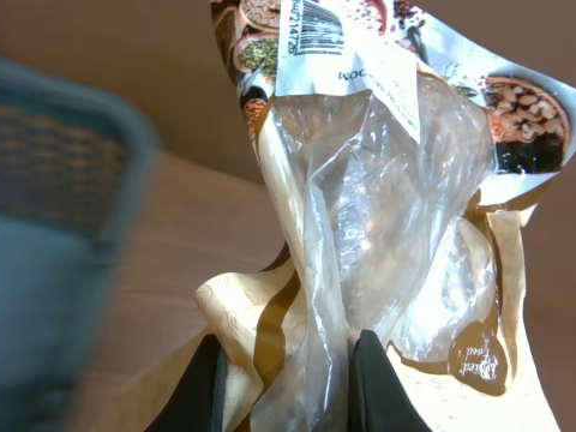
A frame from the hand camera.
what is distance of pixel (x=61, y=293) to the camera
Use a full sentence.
By my estimate, pixel (x=61, y=293) is 50.0 centimetres from the camera.

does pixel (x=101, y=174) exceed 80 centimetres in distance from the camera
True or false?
False

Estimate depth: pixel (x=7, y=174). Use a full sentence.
From the lens, pixel (x=7, y=174) is about 44.1 centimetres away.

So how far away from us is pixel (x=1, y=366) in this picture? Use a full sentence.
The camera sees pixel (x=1, y=366) at a depth of 43.6 centimetres.

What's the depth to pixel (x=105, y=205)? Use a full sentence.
The camera is separated from pixel (x=105, y=205) by 47.3 centimetres.

